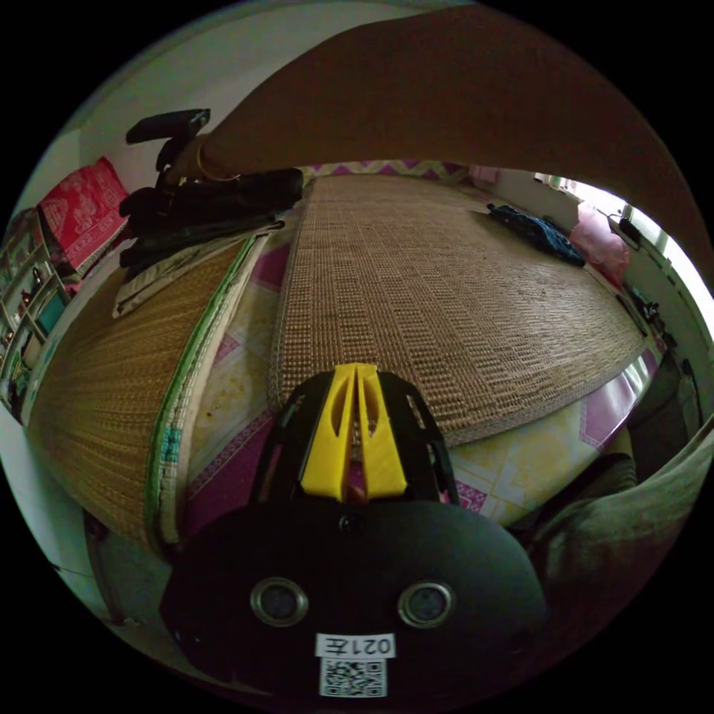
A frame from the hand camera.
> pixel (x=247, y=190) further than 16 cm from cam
yes
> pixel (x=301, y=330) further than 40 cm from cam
no
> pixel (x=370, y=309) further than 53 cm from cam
no
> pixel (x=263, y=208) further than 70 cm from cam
no
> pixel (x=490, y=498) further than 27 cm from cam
no
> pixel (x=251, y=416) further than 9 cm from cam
yes
